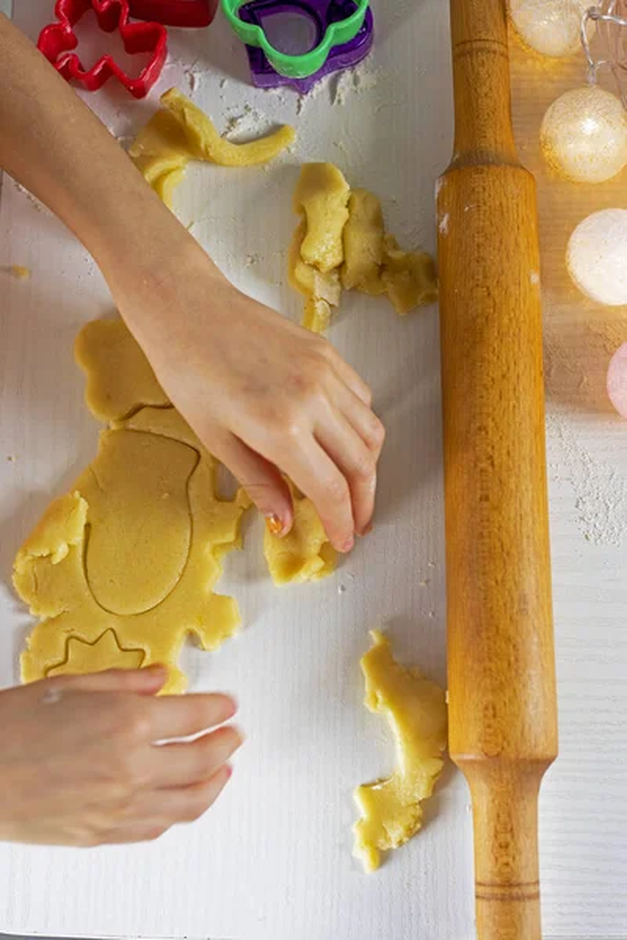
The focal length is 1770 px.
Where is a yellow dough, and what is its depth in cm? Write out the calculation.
Pixel: (130, 535)
Edges: (118, 663), (127, 331)
Apparent span = √((127 − 118)² + (663 − 331)²) = 332 px
True span ≈ 14.8 cm
Distance = focal length × true span / apparent span = 1770 × 14.8 / 332 = 78.9 cm
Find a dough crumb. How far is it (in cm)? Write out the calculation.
Pixel: (413, 752)
Edges: (375, 868), (387, 639)
Apparent span = √((387 − 375)² + (868 − 639)²) = 229 px
True span ≈ 9.8 cm
Distance = focal length × true span / apparent span = 1770 × 9.8 / 229 = 75.7 cm
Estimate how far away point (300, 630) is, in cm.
78.5
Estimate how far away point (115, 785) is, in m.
0.678
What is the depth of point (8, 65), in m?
0.788
